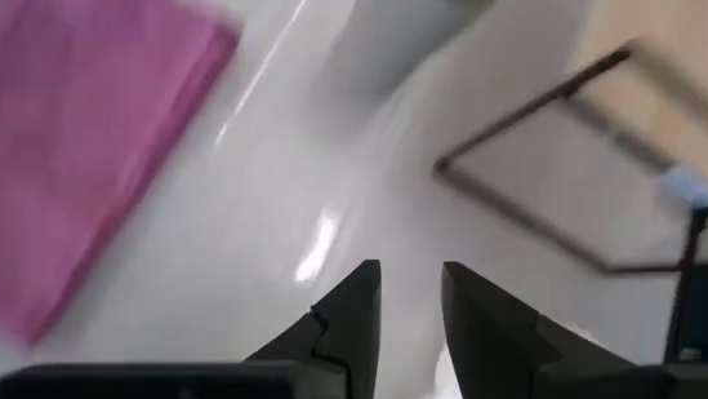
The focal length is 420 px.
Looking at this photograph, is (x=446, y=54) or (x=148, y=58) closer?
(x=148, y=58)

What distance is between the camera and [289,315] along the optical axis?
0.275m

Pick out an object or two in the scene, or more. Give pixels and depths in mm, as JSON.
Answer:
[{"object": "olive cup", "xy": [409, 16], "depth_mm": 241}, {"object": "shelf rail", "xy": [525, 221], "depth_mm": 332}]

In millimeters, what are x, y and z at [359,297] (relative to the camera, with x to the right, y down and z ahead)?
(1, 19, 81)

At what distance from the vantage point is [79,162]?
0.793 ft

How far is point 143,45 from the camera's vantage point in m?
0.253

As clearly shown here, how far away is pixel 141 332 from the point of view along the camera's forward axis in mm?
251

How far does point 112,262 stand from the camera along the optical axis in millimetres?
250

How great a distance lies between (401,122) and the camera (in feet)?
1.012

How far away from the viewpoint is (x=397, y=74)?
0.310m

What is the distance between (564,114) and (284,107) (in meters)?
0.238

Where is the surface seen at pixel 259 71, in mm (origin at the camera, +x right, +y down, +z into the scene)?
(-62, -85, 283)

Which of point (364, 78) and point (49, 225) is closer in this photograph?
point (49, 225)

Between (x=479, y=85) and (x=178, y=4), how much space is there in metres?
0.220

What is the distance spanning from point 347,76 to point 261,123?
7.1cm

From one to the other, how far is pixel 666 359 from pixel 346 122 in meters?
0.353

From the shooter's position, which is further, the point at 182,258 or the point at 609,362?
the point at 182,258

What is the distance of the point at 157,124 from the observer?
0.828ft
